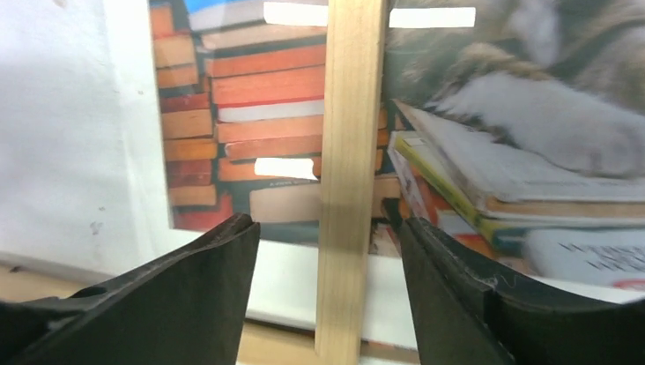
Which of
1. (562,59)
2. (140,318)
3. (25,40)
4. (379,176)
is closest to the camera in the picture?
(140,318)

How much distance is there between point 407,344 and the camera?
0.660 feet

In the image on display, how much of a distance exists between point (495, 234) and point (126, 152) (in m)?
0.200

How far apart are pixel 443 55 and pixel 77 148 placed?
0.210m

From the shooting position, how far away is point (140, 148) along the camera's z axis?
0.215m

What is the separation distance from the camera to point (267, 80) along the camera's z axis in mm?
182

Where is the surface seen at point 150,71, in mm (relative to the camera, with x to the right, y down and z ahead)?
(-89, -58, 200)

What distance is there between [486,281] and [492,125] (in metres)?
0.097

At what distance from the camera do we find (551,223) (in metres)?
0.163

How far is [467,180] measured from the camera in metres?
0.168

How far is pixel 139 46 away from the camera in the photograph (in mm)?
197

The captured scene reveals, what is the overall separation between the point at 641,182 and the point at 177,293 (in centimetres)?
17.4

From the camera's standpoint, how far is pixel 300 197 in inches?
7.66

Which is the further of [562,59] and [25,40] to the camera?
[25,40]

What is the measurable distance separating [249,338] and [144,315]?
0.557 feet

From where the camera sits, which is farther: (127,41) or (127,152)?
(127,152)

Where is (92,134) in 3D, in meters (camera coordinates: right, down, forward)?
(-0.132, -0.028, 0.222)

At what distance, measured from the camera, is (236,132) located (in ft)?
0.638

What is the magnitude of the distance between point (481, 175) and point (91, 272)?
0.809 ft

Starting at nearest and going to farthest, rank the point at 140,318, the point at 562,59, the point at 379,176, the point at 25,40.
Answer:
the point at 140,318, the point at 562,59, the point at 379,176, the point at 25,40

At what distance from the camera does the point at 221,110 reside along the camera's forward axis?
0.194 m

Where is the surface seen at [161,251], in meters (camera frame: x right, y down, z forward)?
(-0.096, 0.041, 0.232)

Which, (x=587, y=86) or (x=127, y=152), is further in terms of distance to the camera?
(x=127, y=152)
